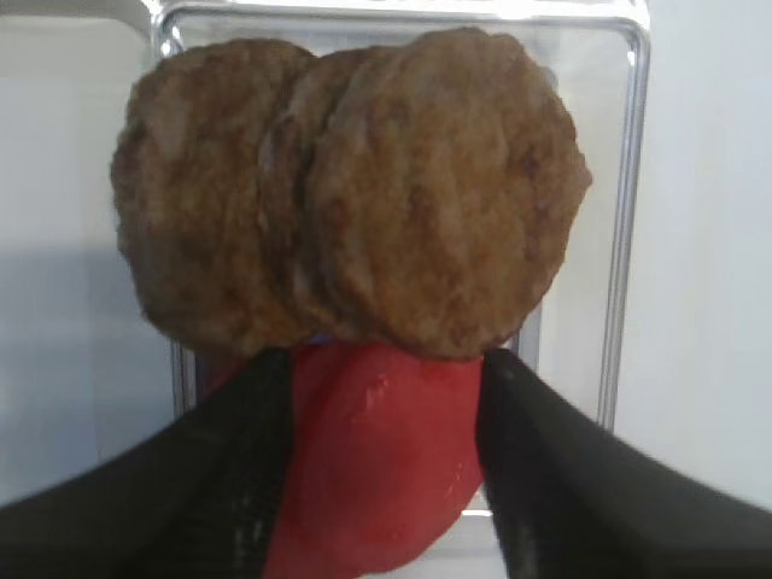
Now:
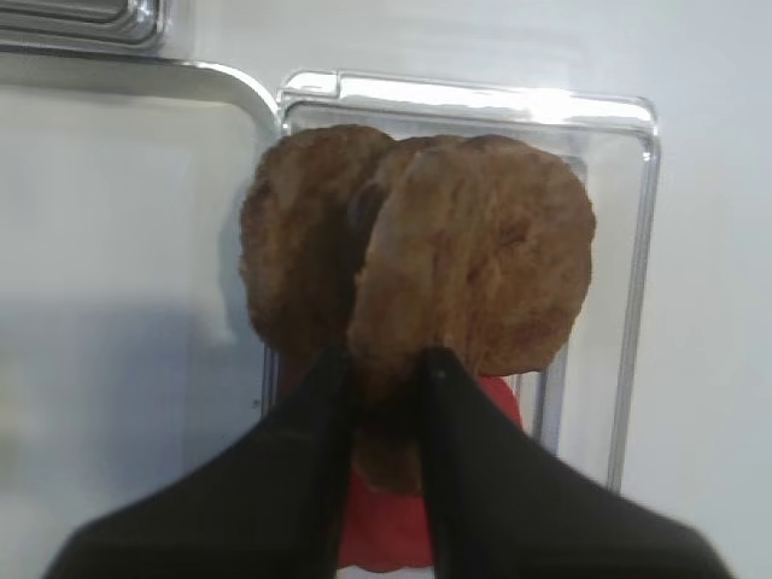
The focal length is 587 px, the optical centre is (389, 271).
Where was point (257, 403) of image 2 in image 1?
[187, 392]
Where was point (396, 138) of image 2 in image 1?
[317, 52]
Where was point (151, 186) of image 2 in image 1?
[14, 139]
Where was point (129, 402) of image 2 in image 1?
[30, 405]
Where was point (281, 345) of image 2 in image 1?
[190, 336]
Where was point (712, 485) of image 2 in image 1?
[710, 431]
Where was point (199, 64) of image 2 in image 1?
out of view
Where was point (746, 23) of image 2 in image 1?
out of view
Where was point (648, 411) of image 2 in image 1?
[639, 359]
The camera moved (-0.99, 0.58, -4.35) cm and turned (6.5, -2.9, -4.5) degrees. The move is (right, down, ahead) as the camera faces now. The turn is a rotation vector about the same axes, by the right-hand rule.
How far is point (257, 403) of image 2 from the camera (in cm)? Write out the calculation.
Match in image 1: (187, 392)
Lens distortion: small
Corrected for the turn = (187, 392) rotated by (-6.5, 2.9, 4.5) degrees = (203, 445)
Disparity in x = 203 - 257 = -54 px
Pixels from centre = 203 - 389 = -186 px
Depth = (focal length * move right - pixels from centre * move ahead) / disparity = (587 * (-0.99) - (-186) * (-4.35)) / (-54) = (-581.13 - 809.1) / (-54) = -1390.23 / (-54) = 25.7 cm
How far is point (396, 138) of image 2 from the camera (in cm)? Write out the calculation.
Match in image 1: (317, 52)
Lens distortion: small
Corrected for the turn = (317, 52) rotated by (-6.5, 2.9, 4.5) degrees = (363, 122)
Disparity in x = 363 - 396 = -33 px
Pixels from centre = 363 - 389 = -26 px
Depth = (focal length * move right - pixels from centre * move ahead) / disparity = (587 * (-0.99) - (-26) * (-4.35)) / (-33) = (-581.13 - 113.1) / (-33) = -694.23 / (-33) = 21.0 cm
